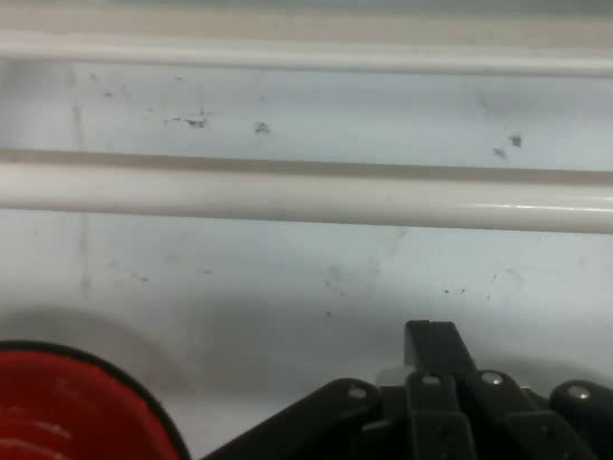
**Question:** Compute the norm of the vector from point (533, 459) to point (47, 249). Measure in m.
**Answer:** 0.280 metres

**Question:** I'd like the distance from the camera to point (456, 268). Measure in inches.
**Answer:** 12.6 inches

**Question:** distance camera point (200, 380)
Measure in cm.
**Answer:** 30.8 centimetres

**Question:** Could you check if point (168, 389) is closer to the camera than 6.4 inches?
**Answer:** No

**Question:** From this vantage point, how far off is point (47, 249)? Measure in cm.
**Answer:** 33.2 centimetres

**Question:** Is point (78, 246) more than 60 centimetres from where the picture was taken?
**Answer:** No

